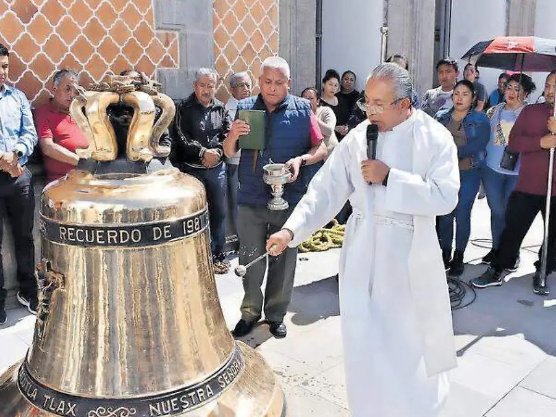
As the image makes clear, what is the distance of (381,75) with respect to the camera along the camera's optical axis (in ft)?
8.87

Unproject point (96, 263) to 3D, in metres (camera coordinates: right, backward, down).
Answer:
(-0.43, -1.44, 0.13)

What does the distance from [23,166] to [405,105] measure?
349 cm

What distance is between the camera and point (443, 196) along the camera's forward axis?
8.97 feet

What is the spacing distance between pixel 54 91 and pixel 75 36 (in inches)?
28.4

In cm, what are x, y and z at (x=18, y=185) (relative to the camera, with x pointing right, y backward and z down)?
(-215, -496, -19)

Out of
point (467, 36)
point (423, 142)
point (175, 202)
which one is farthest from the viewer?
point (467, 36)

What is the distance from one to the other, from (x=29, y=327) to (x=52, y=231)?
377 cm

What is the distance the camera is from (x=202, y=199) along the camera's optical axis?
1.52 m

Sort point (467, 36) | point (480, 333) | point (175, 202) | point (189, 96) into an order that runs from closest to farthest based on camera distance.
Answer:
point (175, 202) → point (480, 333) → point (189, 96) → point (467, 36)

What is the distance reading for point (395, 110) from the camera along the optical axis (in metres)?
2.82

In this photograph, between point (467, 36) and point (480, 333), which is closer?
point (480, 333)

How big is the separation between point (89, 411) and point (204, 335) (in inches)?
13.5

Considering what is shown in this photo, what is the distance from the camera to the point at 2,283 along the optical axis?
5.00 m

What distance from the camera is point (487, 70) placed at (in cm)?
1275

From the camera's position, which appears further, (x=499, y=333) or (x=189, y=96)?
(x=189, y=96)

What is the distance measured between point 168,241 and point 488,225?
807cm

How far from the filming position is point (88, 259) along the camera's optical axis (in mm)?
1435

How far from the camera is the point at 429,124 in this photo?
2906 mm

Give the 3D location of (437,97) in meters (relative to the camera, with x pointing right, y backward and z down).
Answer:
(1.88, -7.31, -1.31)

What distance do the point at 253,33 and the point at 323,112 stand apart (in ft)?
4.27

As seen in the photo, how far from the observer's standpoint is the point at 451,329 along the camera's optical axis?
298 cm

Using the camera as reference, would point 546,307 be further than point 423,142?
Yes
